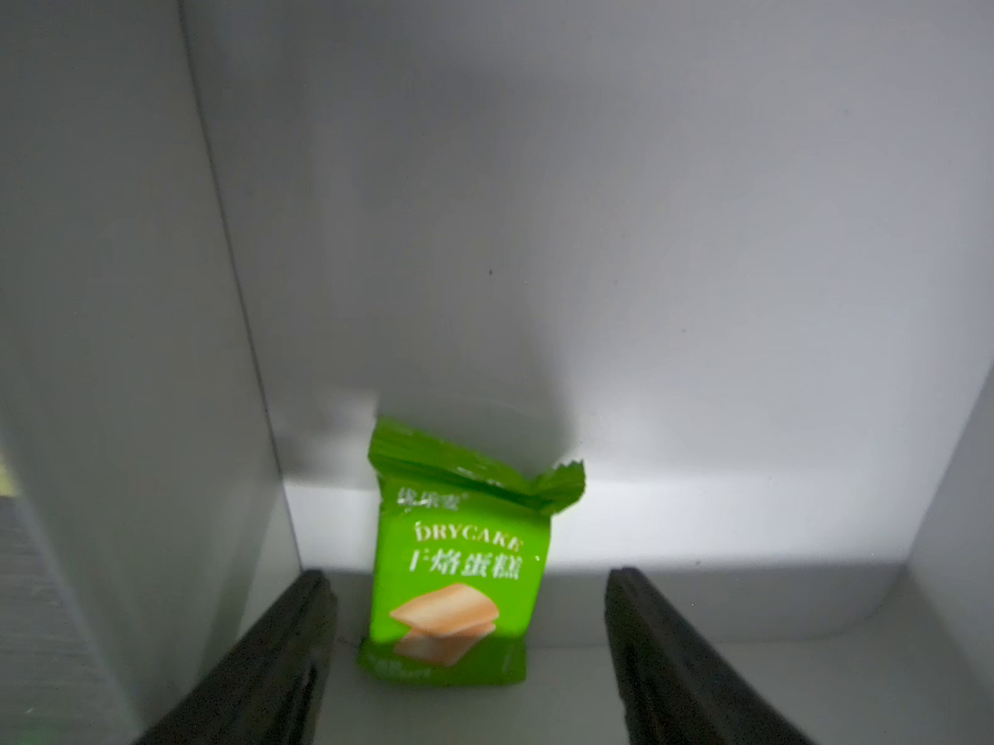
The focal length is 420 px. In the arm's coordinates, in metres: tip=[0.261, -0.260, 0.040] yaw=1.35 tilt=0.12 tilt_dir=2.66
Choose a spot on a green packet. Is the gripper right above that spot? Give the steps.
Green packet: pixel (465, 513)
Where the gripper would land: (454, 573)
Offset right in the image ≈ 0.002 m
Offset up in the image ≈ 0.017 m
Image right, in the arm's axes = (cos(yaw), sin(yaw)) = (cos(1.35), sin(1.35)) = (0.219, 0.976)
Image up, in the arm's axes = (-sin(yaw), cos(yaw)) = (-0.976, 0.219)
Move = offset right · image right + offset up · image up = 0.002 · (0.219, 0.976) + 0.017 · (-0.976, 0.219) = (-0.016, 0.006) m
New position = tip + move = (0.261, -0.260) + (-0.016, 0.006) = (0.245, -0.254) m
Length of the move = √((-0.016)² + 0.006²) = 0.017 m
Lined up (within 0.02 m)? 0.017 < 0.02, so yes
